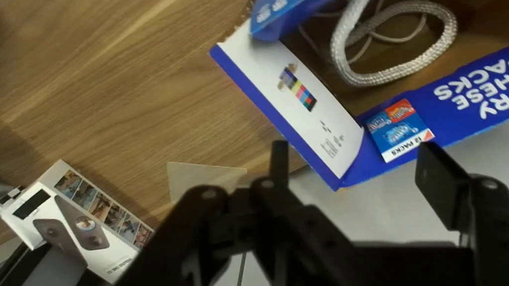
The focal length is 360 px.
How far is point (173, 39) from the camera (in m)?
0.500
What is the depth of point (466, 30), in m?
0.459
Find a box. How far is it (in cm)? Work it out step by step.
Pixel: (64, 214)
Edges: (57, 247), (100, 190)
Span in the image = sqrt((100 - 57)^2 + (247 - 190)^2) = 71 px
Actual span ≈ 12.3 cm
Depth = focal length * actual span / span in the image = 360 * 12.3 / 71 = 62.4 cm
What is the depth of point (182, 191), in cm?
63.4
